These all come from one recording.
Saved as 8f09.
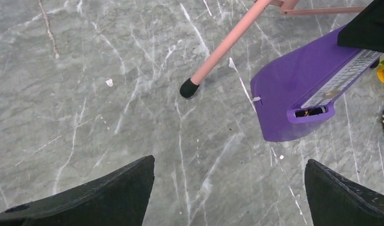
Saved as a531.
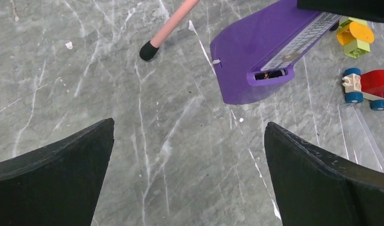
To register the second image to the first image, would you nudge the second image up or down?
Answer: Down.
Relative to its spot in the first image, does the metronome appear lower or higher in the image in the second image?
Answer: Higher.
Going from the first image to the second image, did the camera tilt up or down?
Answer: Down.
